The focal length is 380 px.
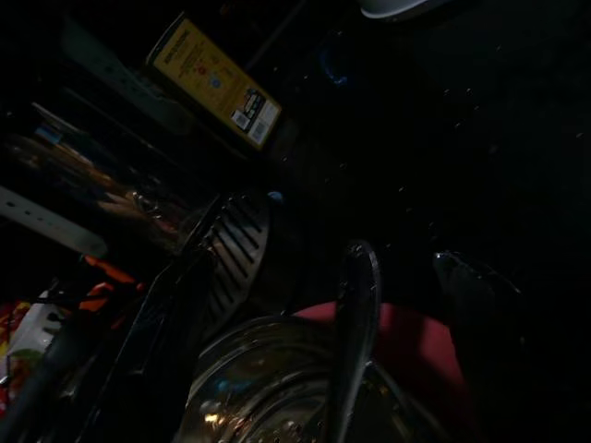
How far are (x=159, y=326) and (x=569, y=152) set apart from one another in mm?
175

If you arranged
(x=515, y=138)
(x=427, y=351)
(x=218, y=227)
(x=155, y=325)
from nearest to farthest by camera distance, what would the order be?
(x=155, y=325)
(x=427, y=351)
(x=515, y=138)
(x=218, y=227)

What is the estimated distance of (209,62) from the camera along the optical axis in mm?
384

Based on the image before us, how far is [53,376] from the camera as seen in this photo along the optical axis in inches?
13.23

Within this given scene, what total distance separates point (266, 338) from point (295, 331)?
14 millimetres

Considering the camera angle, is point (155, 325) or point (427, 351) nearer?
point (155, 325)

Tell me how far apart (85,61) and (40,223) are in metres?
0.128

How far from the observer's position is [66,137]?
0.246m

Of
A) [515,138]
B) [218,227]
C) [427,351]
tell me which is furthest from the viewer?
[218,227]

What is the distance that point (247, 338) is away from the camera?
6.50 inches

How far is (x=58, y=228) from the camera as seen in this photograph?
29.3 centimetres

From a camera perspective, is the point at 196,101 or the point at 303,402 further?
the point at 196,101

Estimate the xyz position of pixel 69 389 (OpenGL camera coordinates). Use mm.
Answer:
(-208, -157, -342)

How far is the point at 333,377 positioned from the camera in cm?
9.4

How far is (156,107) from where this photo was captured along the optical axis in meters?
0.306

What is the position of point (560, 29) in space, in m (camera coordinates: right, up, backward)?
(0.142, 0.102, -0.202)

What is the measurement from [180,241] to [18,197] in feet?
0.384

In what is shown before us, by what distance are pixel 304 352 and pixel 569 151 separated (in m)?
0.142

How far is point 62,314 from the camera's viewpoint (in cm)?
44.9

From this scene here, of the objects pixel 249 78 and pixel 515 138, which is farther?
pixel 249 78

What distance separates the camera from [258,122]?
41.8 cm

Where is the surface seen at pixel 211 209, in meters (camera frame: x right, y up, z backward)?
(-0.070, 0.008, -0.311)

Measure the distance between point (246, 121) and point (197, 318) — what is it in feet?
1.141
